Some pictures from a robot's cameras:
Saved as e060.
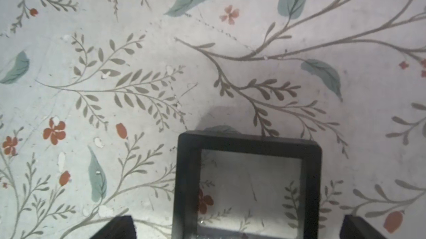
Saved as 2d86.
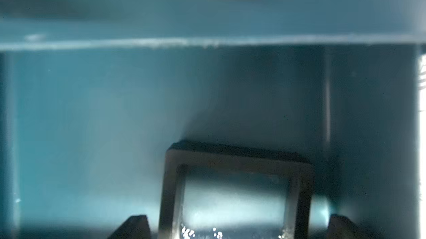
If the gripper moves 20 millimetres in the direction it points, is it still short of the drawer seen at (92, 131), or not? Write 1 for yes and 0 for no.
1
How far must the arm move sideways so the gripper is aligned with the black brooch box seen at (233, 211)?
Looks like 3 millimetres to the left.
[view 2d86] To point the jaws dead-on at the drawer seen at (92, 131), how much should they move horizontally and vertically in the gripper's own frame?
81 millimetres to the left and 18 millimetres up in the gripper's own frame.
